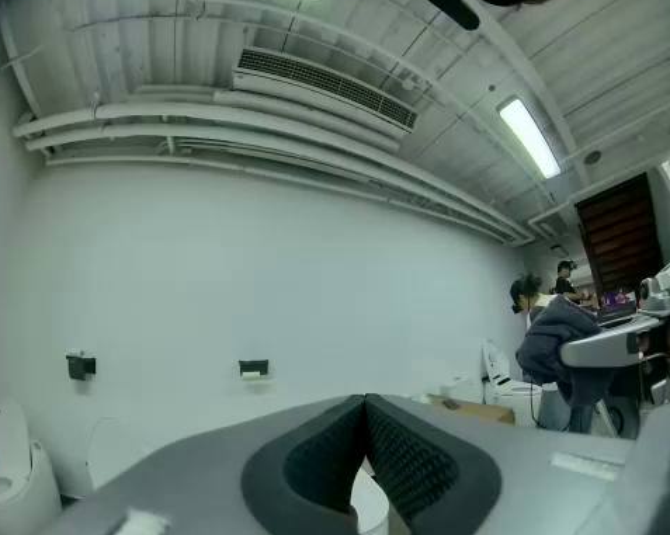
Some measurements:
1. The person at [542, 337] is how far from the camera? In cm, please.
13 centimeters.
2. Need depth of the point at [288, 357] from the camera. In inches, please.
50 inches.
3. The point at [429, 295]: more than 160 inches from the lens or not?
Nope.
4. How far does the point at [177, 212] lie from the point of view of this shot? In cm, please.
131 centimeters.
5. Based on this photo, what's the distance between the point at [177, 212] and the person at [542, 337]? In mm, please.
1786 millimeters.
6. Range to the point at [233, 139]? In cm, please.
129 centimeters.
